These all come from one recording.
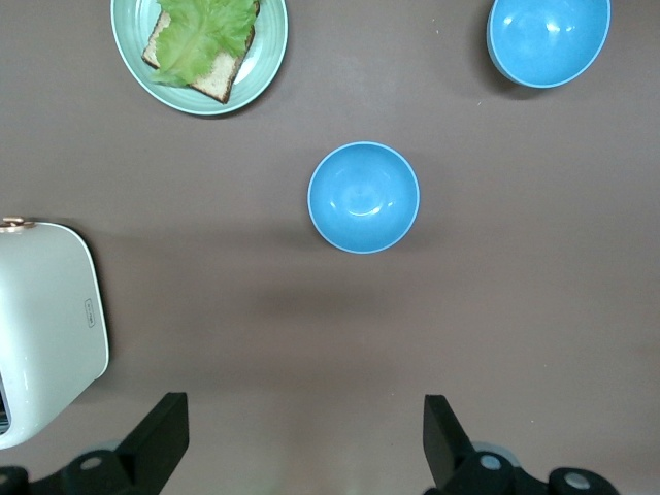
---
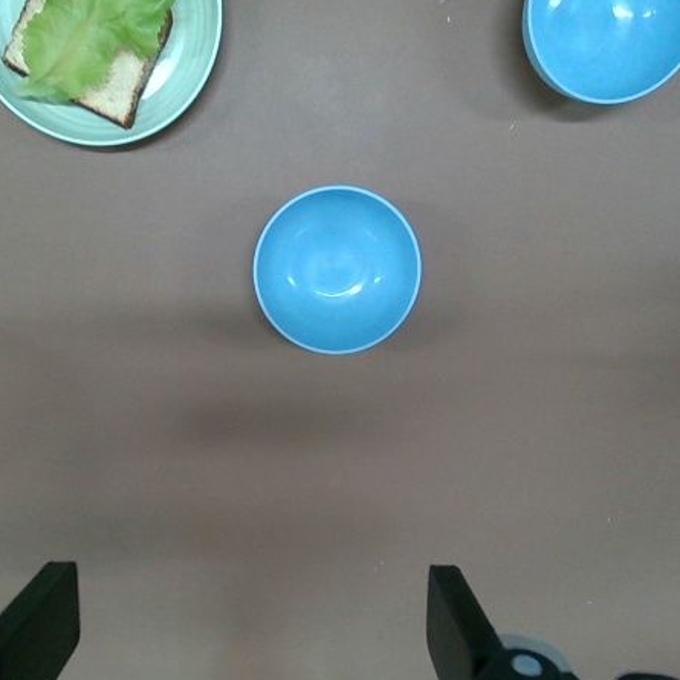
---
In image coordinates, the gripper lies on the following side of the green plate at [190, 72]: right.
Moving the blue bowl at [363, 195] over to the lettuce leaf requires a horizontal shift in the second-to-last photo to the left.
